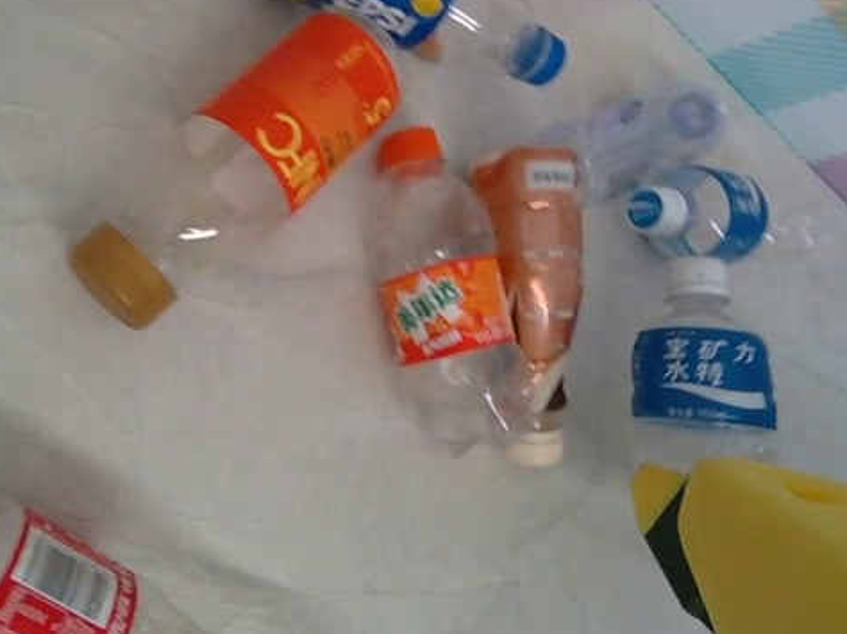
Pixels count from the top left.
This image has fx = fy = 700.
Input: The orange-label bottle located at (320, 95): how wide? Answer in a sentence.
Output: The orange-label bottle located at (320, 95) is approximately 5cm in width.
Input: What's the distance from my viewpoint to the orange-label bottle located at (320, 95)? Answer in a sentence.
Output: Measured from the camera, the orange-label bottle located at (320, 95) is 28cm away.
